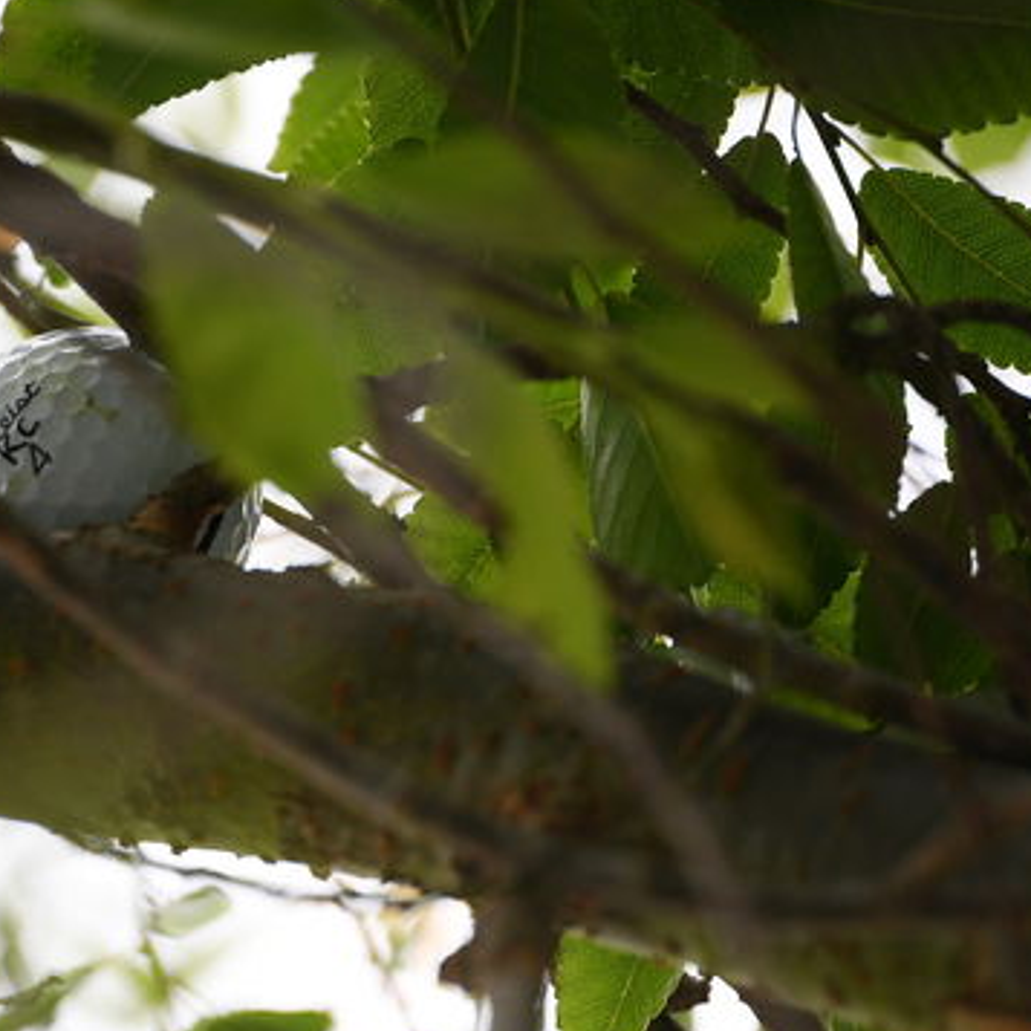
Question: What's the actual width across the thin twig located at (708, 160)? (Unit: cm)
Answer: 0.3 cm.

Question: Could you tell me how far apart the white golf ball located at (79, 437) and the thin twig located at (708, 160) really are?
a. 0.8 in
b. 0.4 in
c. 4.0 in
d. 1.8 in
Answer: c. 4.0 in

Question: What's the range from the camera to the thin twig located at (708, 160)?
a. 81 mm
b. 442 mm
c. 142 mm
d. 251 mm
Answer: b. 442 mm

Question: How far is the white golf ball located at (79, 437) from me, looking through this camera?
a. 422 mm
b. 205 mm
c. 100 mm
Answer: a. 422 mm

